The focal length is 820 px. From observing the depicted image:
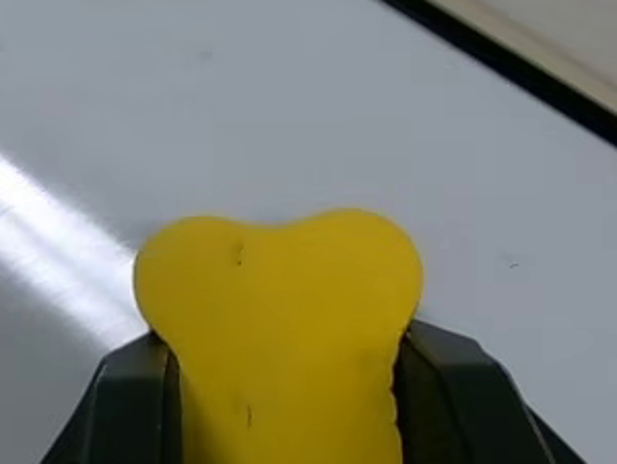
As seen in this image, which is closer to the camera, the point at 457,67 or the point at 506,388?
the point at 506,388

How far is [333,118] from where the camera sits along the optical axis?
11.9cm

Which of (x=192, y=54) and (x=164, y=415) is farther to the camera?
(x=192, y=54)

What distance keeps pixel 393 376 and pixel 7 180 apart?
2.54 inches

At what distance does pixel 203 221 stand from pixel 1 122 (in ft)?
0.139

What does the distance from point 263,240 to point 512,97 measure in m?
0.045

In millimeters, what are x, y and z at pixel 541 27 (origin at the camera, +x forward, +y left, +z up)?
(128, -34, 30)

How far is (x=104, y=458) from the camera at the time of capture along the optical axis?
0.069 meters

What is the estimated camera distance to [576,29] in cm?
12.9

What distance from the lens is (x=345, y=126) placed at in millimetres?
119

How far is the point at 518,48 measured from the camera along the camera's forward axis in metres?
0.126

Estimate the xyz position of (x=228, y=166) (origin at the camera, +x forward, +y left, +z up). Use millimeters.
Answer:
(118, 12, 9)

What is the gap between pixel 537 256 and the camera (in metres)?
0.112

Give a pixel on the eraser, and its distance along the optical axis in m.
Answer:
(283,407), 0.091 m

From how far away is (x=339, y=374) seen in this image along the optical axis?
0.305ft

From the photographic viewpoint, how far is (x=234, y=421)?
0.294ft
